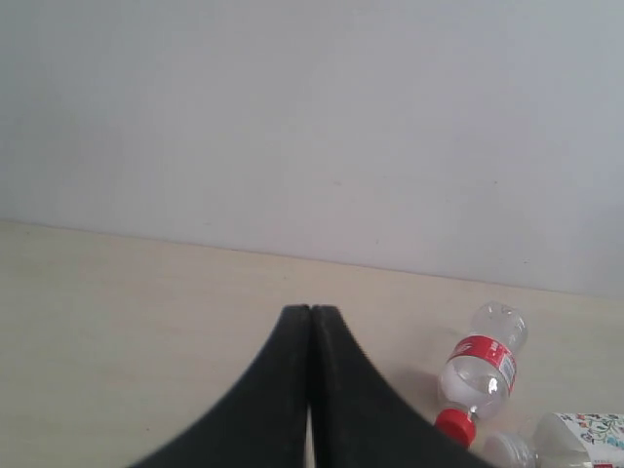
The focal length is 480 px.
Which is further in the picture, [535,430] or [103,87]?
[103,87]

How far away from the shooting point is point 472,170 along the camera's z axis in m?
0.659

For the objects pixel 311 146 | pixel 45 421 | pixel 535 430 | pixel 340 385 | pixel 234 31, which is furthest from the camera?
pixel 311 146

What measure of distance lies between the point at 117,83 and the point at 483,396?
1.701 ft

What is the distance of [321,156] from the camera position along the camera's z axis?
25.13 inches

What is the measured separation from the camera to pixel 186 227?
2.226 ft

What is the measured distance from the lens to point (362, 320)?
58.3cm

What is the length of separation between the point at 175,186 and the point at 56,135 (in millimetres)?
155

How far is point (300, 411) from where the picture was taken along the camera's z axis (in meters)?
0.074

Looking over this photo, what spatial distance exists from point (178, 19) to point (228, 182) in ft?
0.682

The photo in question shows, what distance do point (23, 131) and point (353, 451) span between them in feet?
2.185

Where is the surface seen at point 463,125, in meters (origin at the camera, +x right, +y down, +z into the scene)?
(0.200, -0.114, 0.629)

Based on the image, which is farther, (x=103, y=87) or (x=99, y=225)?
(x=99, y=225)

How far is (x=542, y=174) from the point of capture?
0.667 meters

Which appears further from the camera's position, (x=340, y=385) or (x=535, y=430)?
(x=535, y=430)

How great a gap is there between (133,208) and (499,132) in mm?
503

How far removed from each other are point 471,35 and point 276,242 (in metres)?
0.371

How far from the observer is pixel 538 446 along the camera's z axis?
0.412 m

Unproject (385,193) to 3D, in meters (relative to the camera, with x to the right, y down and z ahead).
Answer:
(0.105, -0.026, 0.668)

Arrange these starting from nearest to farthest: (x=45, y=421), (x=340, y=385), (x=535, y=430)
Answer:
(x=340, y=385)
(x=45, y=421)
(x=535, y=430)

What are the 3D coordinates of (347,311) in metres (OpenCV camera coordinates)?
(0.046, 0.123, 0.597)

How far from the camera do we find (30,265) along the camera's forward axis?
0.573m

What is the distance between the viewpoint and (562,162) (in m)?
0.661
